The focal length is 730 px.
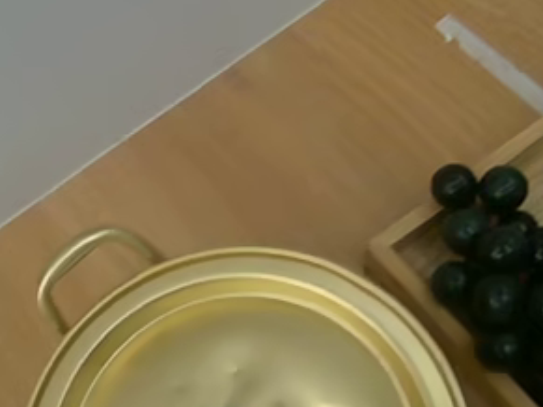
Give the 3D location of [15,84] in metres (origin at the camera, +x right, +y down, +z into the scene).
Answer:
(-0.123, -0.057, 0.345)

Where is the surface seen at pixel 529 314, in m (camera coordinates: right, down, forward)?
(0.103, 0.045, 0.297)

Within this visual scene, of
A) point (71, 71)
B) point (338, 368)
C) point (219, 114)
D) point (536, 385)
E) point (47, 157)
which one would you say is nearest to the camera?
point (338, 368)

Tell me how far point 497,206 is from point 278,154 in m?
0.13

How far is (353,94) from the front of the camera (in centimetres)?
41.9

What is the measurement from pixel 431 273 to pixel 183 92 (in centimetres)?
17.9

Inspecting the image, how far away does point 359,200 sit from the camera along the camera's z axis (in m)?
0.39

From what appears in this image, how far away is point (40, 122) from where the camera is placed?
0.37 meters

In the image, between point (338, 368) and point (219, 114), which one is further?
point (219, 114)

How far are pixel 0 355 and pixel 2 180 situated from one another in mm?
94

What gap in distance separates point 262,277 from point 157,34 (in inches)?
6.22

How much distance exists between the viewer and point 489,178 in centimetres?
33.1

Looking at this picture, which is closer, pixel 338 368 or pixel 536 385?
pixel 338 368

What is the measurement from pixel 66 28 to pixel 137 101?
0.07 meters

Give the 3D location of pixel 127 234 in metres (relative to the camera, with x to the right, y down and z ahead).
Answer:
(-0.060, 0.013, 0.297)

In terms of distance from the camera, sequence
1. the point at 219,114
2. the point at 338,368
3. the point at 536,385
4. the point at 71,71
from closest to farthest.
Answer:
the point at 338,368 → the point at 536,385 → the point at 71,71 → the point at 219,114

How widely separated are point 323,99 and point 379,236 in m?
0.10

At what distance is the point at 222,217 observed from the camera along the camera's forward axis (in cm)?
39.2

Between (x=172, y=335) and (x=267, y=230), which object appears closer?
(x=172, y=335)

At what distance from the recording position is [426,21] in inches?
17.13

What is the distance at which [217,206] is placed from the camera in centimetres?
39.6

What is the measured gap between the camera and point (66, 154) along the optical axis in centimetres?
40.2

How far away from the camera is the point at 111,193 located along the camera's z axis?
16.10 inches
